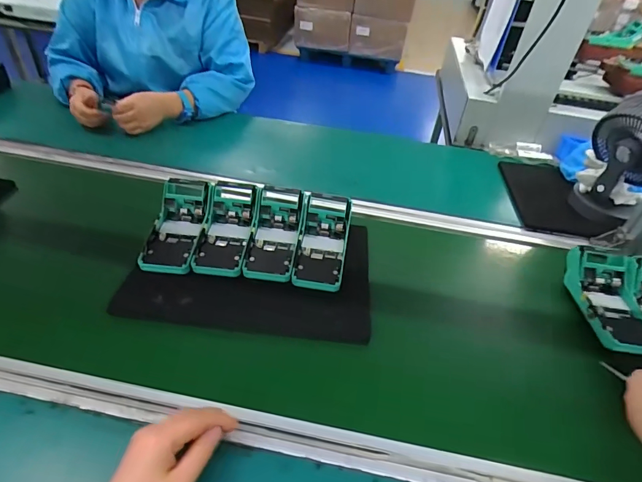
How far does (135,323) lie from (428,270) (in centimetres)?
49.3

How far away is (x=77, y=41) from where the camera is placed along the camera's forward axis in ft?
3.31

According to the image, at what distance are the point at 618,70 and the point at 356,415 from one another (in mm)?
1009

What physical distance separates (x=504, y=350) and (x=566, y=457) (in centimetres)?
17.6

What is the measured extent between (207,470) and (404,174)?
85.3 centimetres

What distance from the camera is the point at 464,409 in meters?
0.69

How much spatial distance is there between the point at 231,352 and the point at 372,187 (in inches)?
24.23

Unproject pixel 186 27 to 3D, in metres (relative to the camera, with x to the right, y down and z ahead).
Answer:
(-0.335, -0.530, 0.989)

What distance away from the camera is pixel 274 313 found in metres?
0.64

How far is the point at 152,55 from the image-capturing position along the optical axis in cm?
97.4

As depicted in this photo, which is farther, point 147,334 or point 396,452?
point 147,334

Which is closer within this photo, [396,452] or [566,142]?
[396,452]

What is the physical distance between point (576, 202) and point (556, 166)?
13.2 cm

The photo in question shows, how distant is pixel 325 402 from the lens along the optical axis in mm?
672

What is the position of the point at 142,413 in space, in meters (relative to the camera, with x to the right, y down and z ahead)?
(-0.198, 0.191, 0.441)

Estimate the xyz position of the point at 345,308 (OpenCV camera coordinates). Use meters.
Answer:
(0.044, 0.118, 0.698)

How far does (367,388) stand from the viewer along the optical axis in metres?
0.70

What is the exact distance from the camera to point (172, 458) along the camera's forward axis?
343 millimetres

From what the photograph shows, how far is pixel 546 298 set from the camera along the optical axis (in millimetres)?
677

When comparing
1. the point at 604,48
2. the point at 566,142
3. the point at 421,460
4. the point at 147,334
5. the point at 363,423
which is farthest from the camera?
the point at 604,48

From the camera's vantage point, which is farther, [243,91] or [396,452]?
[243,91]

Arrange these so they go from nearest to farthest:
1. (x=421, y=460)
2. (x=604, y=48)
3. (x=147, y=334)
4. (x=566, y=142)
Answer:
(x=421, y=460) → (x=147, y=334) → (x=566, y=142) → (x=604, y=48)

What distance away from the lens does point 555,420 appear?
64.0 cm
